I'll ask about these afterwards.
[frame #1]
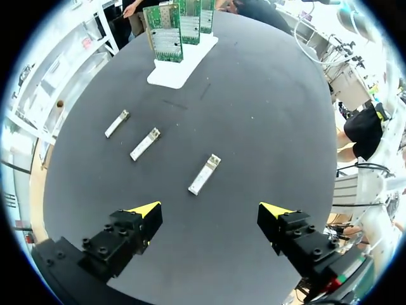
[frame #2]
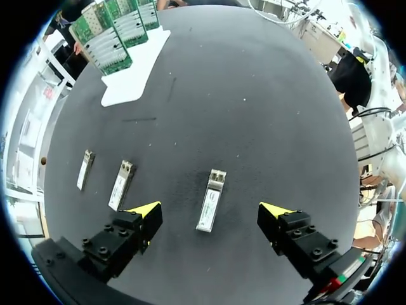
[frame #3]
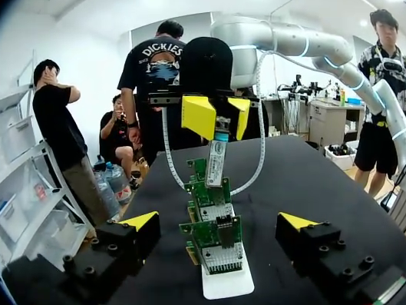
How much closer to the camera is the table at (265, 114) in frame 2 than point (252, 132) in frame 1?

5.8 centimetres

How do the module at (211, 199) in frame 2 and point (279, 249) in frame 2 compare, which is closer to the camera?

point (279, 249) in frame 2

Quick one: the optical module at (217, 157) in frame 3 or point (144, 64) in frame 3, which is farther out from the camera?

point (144, 64) in frame 3

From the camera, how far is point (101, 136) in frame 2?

13.9 centimetres

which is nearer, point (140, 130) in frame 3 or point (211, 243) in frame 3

point (211, 243) in frame 3

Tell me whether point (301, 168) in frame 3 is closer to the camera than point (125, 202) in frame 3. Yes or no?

yes

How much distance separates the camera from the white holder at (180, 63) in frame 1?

19.4 centimetres

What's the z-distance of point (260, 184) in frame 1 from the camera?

18.3 centimetres

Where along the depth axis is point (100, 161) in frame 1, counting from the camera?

17.5 centimetres

